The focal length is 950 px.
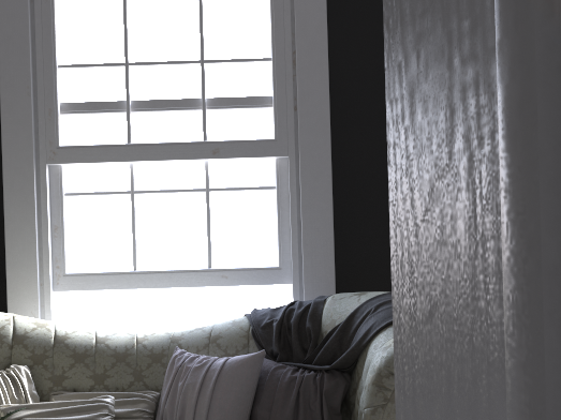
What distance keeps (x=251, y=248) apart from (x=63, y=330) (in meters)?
1.17

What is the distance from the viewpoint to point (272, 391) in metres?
4.37

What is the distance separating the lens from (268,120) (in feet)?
17.8

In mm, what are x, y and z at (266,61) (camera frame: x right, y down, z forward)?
(-78, -833, 5448)

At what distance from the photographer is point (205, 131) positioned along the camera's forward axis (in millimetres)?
5419

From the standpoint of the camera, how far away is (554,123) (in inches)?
7.6

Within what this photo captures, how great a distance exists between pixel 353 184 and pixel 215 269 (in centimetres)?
93

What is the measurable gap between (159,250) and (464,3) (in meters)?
5.26

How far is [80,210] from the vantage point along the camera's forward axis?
5461 mm

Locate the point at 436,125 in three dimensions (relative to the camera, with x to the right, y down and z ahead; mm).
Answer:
(41, -22, 251)

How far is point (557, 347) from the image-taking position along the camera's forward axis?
0.19 meters

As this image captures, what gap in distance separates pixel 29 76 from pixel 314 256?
1.89 meters

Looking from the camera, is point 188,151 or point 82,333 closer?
point 82,333

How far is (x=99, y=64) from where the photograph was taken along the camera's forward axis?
546 centimetres

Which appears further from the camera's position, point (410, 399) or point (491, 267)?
point (410, 399)

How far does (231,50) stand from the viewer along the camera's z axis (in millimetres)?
5455

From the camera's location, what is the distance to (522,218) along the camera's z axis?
20 cm

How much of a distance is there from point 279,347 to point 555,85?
14.8 feet

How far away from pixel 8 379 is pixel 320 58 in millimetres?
2414

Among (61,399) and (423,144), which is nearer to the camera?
(423,144)

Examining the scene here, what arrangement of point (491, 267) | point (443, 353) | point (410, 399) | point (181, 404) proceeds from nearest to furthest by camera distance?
point (491, 267) < point (443, 353) < point (410, 399) < point (181, 404)

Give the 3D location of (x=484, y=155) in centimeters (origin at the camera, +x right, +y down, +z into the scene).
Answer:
(5, -1, 22)

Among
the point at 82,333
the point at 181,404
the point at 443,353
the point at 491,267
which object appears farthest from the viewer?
the point at 82,333
